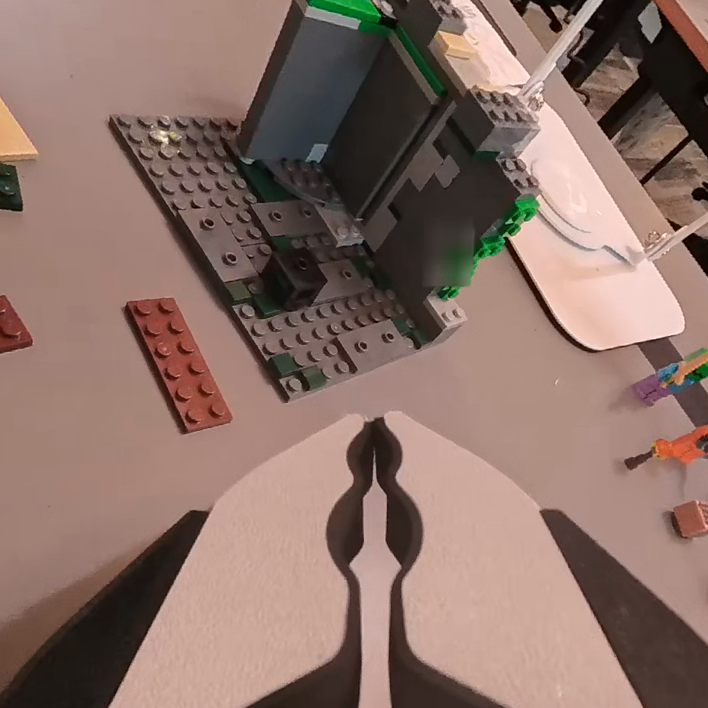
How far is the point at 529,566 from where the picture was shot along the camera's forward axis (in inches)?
3.11

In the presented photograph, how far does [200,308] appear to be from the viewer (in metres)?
0.21

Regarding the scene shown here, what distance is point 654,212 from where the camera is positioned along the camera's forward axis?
512 millimetres

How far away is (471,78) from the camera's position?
22.3 centimetres

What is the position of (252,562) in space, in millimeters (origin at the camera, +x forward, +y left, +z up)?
(82, 15, -32)

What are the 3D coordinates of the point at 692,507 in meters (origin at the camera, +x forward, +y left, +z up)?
(0.274, -0.175, -0.081)

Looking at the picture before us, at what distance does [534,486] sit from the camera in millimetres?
243

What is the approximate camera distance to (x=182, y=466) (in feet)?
0.56

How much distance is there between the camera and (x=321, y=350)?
0.22 metres

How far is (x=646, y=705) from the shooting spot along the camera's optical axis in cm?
5.8

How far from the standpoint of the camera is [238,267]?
21.9cm

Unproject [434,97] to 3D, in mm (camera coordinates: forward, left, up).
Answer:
(226, -30, 89)
